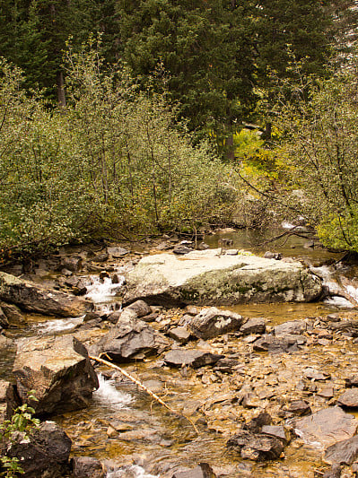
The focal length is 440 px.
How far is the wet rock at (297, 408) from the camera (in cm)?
613.3
